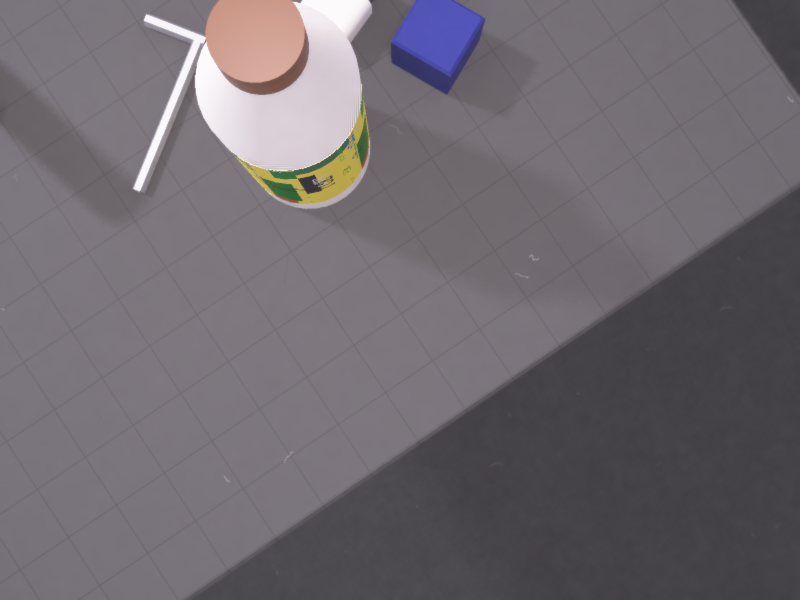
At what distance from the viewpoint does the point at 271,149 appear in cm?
30.0

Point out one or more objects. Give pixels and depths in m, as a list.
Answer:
- cube (436,41): 0.385 m
- hex key (174,96): 0.410 m

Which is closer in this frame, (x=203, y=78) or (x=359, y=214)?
(x=203, y=78)

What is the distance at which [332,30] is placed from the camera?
300 mm

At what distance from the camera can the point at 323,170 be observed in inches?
13.26

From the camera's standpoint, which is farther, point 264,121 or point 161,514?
point 161,514

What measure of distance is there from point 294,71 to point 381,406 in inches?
7.46

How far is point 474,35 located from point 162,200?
16.6 centimetres

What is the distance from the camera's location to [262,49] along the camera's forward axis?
260 millimetres

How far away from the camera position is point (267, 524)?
1.332 feet

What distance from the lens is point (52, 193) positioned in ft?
1.357

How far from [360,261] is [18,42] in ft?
0.647

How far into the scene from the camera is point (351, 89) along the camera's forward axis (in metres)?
0.302

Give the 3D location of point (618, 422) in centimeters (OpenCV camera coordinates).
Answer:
(28.6, 16.1, 112.7)

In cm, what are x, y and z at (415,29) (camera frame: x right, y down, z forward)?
(0.7, -12.1, 38.5)

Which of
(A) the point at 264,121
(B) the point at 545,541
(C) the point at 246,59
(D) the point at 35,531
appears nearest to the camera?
(C) the point at 246,59

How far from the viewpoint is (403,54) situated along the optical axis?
393mm

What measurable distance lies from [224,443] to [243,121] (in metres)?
0.177
